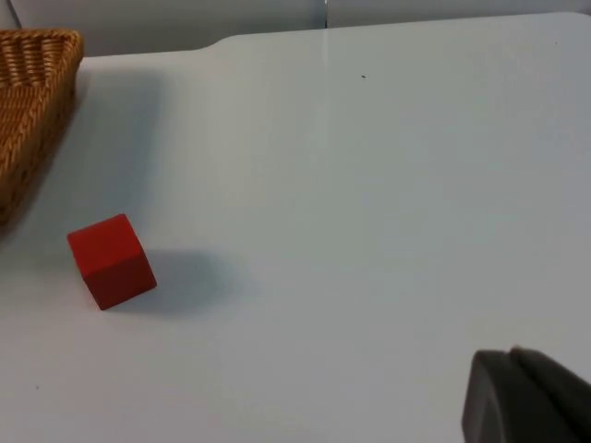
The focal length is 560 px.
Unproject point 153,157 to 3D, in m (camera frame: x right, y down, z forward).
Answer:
(-0.148, -0.084, 0.592)

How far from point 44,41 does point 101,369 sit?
0.407 m

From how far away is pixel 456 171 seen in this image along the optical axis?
0.562 metres

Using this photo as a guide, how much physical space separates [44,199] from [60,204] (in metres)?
0.018

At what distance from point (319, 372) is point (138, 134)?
346 mm

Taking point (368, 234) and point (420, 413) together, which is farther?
point (368, 234)

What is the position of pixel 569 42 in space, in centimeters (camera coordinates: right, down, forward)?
(34.0, -24.2, 70.4)

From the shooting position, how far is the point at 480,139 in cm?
59.2

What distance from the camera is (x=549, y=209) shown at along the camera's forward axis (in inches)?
20.62

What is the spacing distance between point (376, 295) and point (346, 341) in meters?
0.050

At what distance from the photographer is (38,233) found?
1.732ft

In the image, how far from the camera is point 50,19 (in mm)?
754

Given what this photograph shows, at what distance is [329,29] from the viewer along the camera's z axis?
0.748 meters

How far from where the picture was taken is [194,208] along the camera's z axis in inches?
21.35

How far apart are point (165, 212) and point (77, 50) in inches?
9.26

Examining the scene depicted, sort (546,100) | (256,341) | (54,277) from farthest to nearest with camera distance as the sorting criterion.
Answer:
(546,100) > (54,277) > (256,341)

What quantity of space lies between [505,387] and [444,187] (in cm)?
46.6

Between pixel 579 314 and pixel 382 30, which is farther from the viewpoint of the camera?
pixel 382 30

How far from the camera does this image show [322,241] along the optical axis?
1.669 ft

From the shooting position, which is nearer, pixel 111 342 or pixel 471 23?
pixel 111 342

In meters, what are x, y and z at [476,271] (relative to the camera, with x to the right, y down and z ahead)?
(0.154, 0.029, 0.480)

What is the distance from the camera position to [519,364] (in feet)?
0.360

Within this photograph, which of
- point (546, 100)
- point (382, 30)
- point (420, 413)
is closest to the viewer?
point (420, 413)
